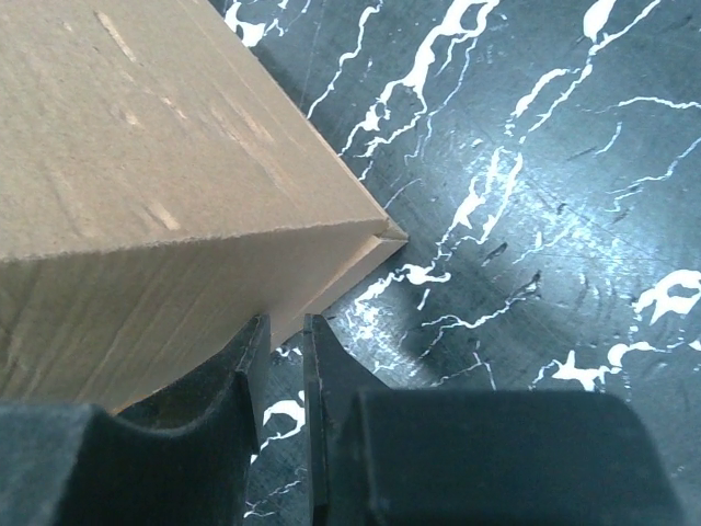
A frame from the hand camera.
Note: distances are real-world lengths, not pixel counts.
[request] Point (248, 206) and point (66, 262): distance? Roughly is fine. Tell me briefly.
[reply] About 5 cm apart.
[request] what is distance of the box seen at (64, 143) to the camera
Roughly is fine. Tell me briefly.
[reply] 8 cm.
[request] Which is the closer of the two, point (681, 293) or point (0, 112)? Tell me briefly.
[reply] The closer one is point (0, 112).
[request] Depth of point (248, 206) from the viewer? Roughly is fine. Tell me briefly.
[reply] It's roughly 11 cm from the lens.
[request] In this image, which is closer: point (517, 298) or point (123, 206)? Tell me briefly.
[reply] The nearer one is point (123, 206).
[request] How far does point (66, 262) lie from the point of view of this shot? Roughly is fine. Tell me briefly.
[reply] Around 6 cm.
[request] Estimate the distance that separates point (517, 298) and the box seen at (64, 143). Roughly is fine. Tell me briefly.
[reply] About 20 cm apart.
